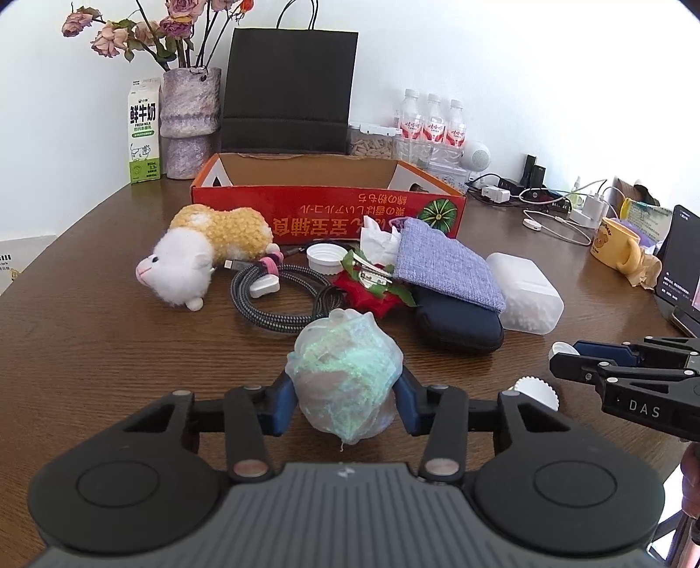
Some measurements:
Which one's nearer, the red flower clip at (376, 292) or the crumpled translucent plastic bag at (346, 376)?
The crumpled translucent plastic bag is closer.
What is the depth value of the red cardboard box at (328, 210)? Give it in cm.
Approximately 35.2 cm.
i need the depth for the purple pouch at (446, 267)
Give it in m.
I'd say 0.270 m.
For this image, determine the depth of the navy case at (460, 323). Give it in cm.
Roughly 23.2 cm from the viewpoint.
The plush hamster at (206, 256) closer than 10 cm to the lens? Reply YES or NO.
NO.
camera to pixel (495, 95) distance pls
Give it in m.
The depth is 0.698 m.
